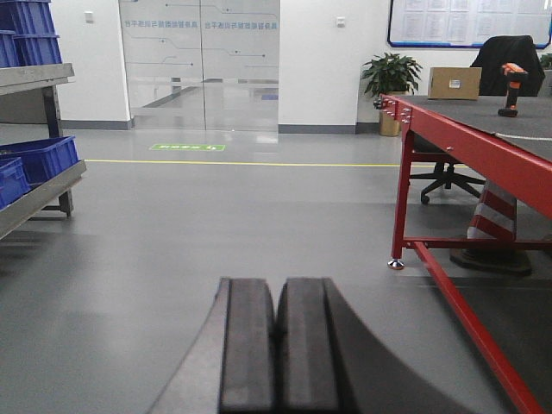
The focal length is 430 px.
Input: Distance from camera: which is greater, the striped cone at [493, 227] or the spot at pixel [260, 188]?
Output: the spot at pixel [260, 188]
Input: For the red table at [471, 143] and the scanner gun at [512, 87], which is farther from the camera?
Output: the scanner gun
Input: I'm wondering how far the spot at pixel [130, 327] is from the striped cone at [493, 227]. Round it.
Output: 1.7 m
Input: Let me know the depth of the spot at pixel [35, 348]. Round it.
Output: 1.5 m
Input: Estimate, in the real 3D scene, the distance from the scanner gun at [512, 87] to the package at [454, 82]. Round it.
Output: 0.6 m
